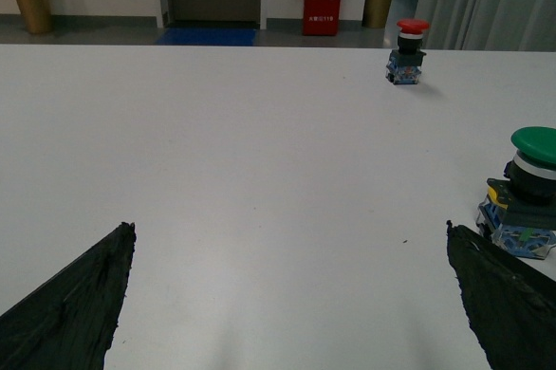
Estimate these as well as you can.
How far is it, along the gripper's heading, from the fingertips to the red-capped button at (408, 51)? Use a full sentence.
The along-axis distance from the fingertips to the red-capped button at (408, 51) works out to 38.6 centimeters.
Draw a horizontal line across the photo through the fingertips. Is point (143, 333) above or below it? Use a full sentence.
Point (143, 333) appears below the fingertips in the photo.
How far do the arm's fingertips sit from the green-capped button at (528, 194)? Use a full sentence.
From the fingertips, the distance to the green-capped button at (528, 194) comes to 18.2 centimeters.
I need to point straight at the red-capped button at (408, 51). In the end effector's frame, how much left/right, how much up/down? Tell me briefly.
Move 18.2 centimeters right and 5.6 centimeters down.
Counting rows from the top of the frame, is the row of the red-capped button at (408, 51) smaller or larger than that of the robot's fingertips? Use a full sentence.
The row number is smaller for the red-capped button at (408, 51).
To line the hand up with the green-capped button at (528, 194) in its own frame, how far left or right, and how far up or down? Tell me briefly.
Move the gripper 14.5 centimeters right and 5.6 centimeters down.
